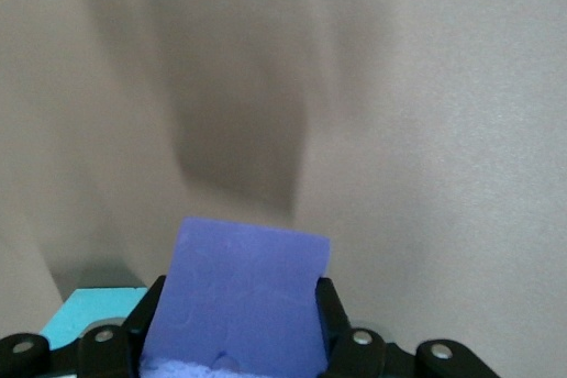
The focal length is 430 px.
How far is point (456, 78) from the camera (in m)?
0.190
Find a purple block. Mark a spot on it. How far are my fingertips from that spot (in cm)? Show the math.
Where the fingertips would meet: pixel (244, 311), depth ≈ 16.4 cm
Purple block: pixel (237, 306), depth ≈ 13.4 cm
Ahead = object depth − fingertip depth = 13.4 − 16.4 = -3.0 cm
Right of the fingertips ≈ 0.0 cm
Down from the fingertips ≈ -1.3 cm
Total distance = √(ahead² + right² + down²) = √((-3.0)² + 0.0² + (-1.3)²) = 3.3 cm
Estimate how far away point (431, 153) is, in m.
0.205
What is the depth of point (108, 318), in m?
0.268
